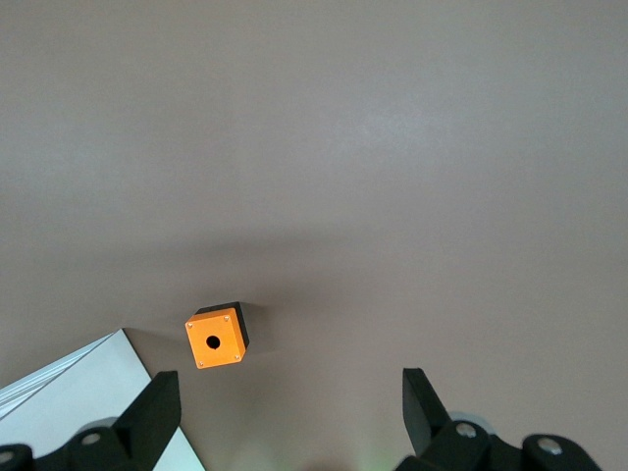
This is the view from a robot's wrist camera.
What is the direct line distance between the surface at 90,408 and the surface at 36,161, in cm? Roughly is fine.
40
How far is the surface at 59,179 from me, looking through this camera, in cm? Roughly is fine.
61
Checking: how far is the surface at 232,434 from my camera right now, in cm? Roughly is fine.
68
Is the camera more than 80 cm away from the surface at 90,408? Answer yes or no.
no
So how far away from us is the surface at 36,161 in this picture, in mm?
609
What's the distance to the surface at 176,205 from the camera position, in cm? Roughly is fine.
61
